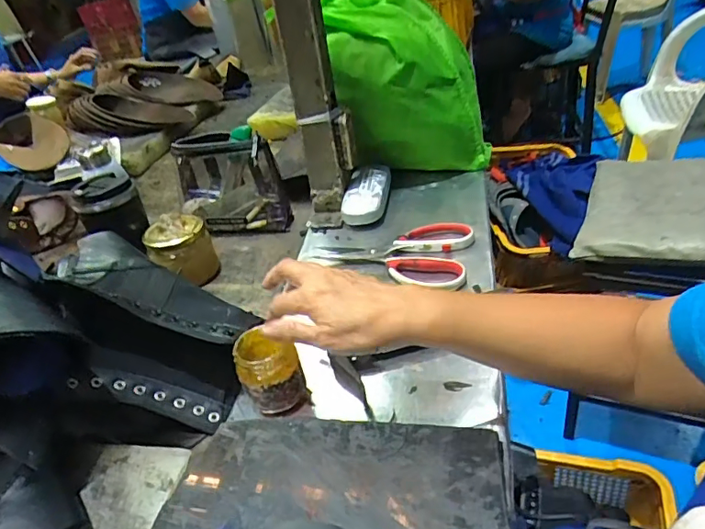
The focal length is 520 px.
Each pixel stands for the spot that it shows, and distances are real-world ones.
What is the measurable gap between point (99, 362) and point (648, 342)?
0.462 meters

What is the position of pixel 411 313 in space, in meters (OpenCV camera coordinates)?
(0.045, 0.037, 0.393)

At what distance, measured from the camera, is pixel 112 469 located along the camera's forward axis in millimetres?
437

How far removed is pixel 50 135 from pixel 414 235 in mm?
865

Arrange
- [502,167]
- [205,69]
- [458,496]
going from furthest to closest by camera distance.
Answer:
[502,167] → [205,69] → [458,496]

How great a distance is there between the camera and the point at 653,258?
91.4 cm

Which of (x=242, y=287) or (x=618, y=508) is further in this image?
(x=618, y=508)

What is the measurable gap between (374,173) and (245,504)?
0.562 meters

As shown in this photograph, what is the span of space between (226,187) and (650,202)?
838 mm

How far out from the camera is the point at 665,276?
91.5 cm

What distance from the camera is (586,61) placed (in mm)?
2353

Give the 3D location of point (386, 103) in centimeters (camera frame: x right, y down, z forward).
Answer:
(4.9, -23.4, 74.9)

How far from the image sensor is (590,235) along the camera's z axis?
988 millimetres

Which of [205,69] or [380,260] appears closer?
[380,260]

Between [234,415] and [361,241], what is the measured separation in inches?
12.34

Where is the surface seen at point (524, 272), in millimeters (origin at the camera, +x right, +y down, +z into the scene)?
(498, 23, 1493)

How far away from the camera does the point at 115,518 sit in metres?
0.400

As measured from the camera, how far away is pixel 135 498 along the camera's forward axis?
412 mm

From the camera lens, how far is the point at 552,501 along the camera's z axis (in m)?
1.043

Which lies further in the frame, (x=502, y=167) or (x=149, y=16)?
(x=149, y=16)

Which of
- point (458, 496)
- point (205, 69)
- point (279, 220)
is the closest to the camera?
point (458, 496)

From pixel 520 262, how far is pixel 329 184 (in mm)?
877

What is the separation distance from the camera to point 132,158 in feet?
3.522
